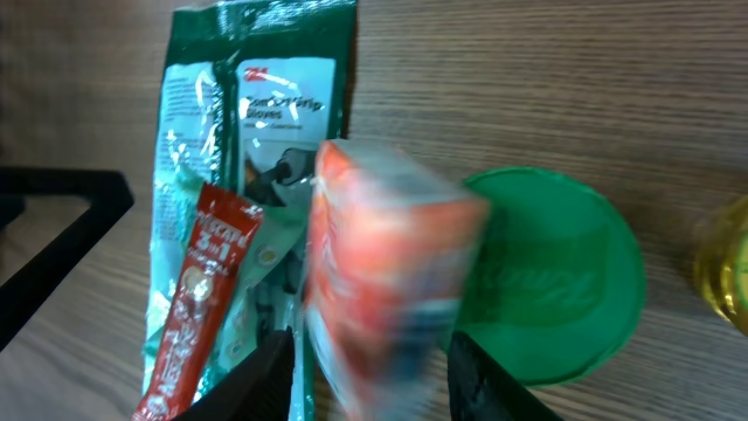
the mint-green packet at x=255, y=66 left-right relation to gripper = left
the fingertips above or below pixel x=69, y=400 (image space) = above
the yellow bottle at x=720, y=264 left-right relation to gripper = right
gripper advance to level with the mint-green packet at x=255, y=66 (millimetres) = 165
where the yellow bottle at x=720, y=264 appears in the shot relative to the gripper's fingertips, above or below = above
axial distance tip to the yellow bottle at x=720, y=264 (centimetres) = 5.2
